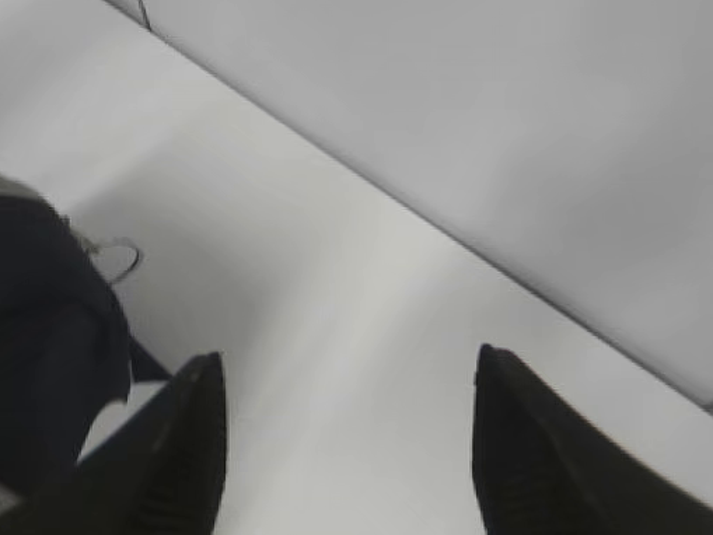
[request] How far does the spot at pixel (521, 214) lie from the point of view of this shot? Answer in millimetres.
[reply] 330 millimetres
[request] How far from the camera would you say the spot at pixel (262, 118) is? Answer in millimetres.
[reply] 427 millimetres
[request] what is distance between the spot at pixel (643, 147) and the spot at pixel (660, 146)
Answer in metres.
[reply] 0.006 metres
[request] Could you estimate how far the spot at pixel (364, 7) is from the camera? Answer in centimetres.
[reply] 28.4 centimetres
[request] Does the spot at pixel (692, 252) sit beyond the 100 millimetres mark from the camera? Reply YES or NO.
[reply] YES
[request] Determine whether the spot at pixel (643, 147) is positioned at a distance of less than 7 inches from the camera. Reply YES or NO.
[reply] NO
